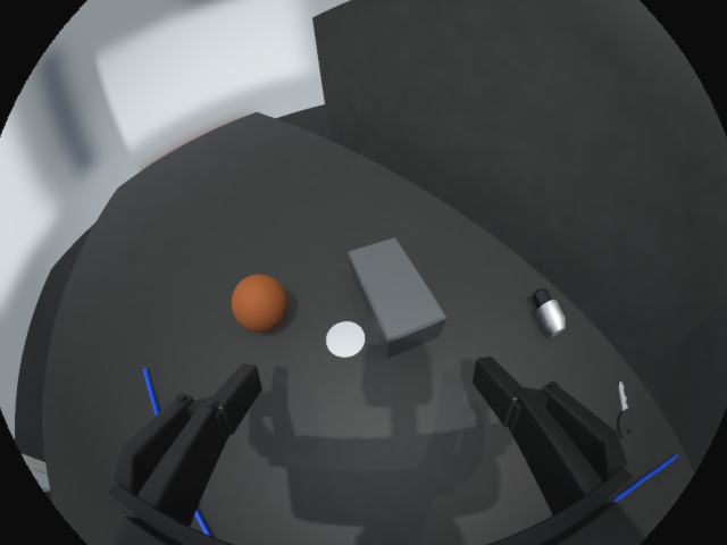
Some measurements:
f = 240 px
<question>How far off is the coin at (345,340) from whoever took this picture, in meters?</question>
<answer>about 0.152 meters</answer>
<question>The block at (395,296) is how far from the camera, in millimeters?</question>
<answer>about 138 millimeters</answer>
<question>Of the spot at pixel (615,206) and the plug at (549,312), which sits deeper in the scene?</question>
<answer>the spot at pixel (615,206)</answer>
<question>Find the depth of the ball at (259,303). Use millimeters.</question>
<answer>about 135 millimeters</answer>
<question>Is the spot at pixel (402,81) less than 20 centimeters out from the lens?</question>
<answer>no</answer>
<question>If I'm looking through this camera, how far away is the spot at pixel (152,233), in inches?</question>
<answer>about 10.6 inches</answer>
